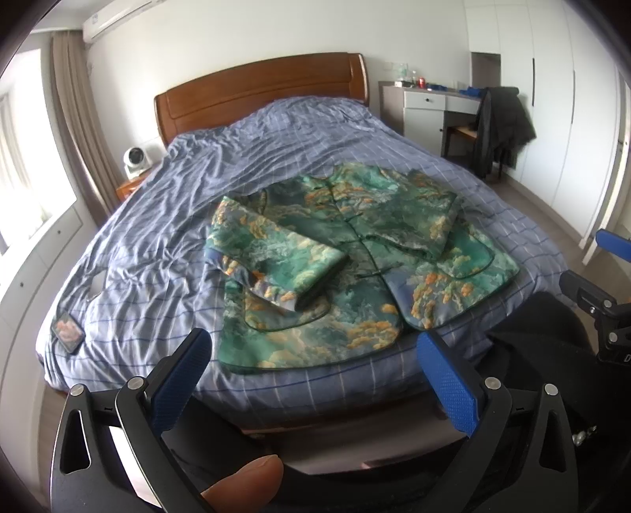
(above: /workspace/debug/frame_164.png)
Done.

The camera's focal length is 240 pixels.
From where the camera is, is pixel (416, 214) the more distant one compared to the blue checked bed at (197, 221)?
No.
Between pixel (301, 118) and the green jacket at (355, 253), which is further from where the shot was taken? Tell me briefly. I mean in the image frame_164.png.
pixel (301, 118)
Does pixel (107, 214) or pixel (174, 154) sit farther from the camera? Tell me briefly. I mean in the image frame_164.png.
Farther: pixel (107, 214)
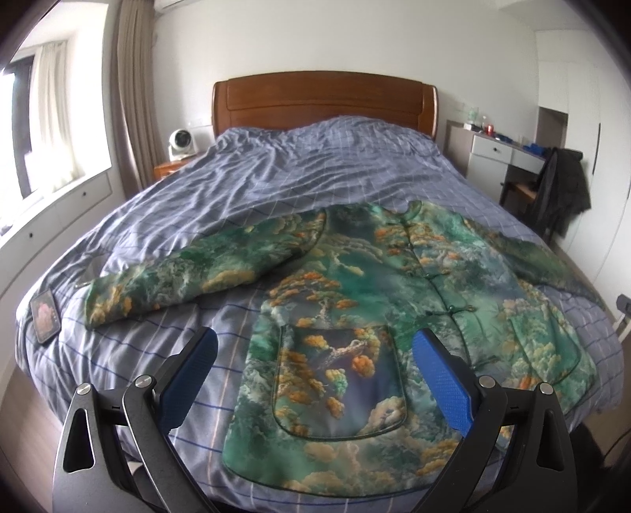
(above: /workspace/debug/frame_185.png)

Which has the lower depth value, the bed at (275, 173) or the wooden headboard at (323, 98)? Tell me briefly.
The bed sits closer.
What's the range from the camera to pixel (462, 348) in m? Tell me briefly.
It's 0.25m away.
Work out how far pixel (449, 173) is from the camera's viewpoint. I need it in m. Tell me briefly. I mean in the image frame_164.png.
Approximately 0.71m.
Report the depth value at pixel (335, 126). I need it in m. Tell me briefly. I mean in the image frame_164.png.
Looks like 1.36m.
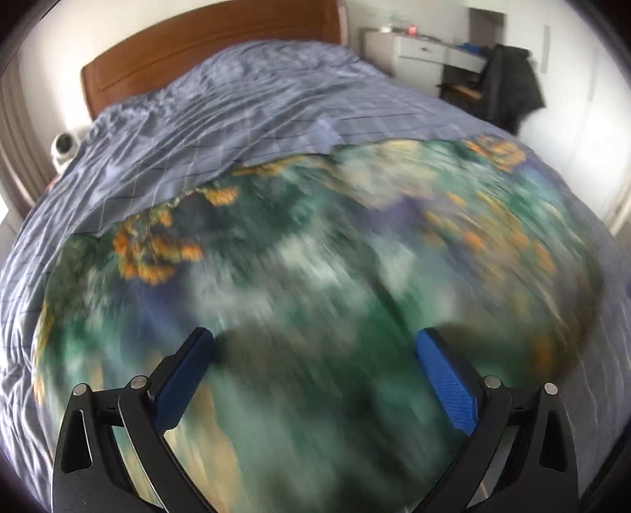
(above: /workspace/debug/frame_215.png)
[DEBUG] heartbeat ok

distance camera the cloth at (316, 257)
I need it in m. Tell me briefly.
Depth: 0.13m.
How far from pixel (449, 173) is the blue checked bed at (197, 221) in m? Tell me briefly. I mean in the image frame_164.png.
Straight line: 0.83m.
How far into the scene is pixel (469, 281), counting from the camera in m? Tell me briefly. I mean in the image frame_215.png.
Looks like 0.11m.
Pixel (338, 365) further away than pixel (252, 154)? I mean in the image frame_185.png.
No.
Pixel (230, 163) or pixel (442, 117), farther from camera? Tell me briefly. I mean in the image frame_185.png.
Pixel (442, 117) is deeper.
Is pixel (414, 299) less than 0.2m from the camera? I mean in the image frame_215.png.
Yes.
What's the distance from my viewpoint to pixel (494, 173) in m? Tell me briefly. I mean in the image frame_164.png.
Close to 1.86m.
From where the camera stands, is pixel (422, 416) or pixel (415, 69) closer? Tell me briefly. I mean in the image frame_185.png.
Pixel (422, 416) is nearer the lens.
